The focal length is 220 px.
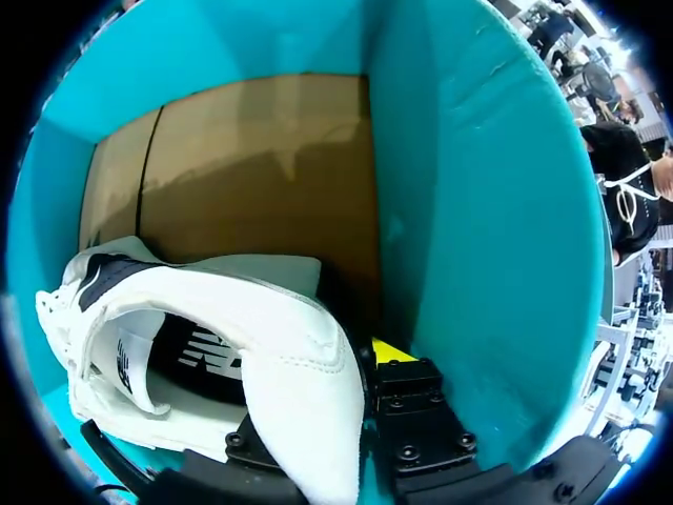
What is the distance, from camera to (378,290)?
153 millimetres

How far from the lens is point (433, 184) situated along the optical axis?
0.268 feet

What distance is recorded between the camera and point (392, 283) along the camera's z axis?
13.7cm

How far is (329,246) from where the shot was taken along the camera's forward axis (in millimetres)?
148

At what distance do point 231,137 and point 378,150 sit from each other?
0.114 meters

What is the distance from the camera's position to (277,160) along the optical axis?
142mm

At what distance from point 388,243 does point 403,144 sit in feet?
0.204

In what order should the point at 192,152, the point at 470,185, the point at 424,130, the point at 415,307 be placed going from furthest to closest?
the point at 192,152
the point at 415,307
the point at 424,130
the point at 470,185

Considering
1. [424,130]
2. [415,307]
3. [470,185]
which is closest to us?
[470,185]

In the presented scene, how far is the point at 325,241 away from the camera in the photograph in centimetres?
14.8

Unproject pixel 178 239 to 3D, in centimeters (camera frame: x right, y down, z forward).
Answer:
(-13.3, -1.5, 13.1)

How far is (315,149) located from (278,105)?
0.183 ft

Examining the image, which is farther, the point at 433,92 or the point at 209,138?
the point at 209,138

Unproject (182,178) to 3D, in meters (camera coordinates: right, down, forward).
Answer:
(-0.135, -0.064, 0.130)

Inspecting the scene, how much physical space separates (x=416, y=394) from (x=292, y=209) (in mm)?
130

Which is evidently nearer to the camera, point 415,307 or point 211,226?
point 415,307

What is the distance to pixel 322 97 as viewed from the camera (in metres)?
0.145

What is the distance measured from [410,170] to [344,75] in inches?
5.26

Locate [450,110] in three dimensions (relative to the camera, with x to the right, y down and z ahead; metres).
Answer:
(0.035, -0.053, 0.060)

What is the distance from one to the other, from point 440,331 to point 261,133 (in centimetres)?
17.4

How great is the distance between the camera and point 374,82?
5.14 inches

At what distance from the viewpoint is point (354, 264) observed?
0.151 m

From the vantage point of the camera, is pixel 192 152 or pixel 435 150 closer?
pixel 435 150
